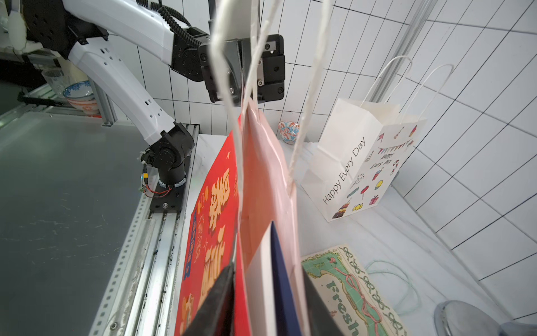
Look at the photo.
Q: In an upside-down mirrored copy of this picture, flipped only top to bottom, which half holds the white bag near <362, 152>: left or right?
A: right
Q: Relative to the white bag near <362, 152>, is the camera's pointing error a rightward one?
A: no
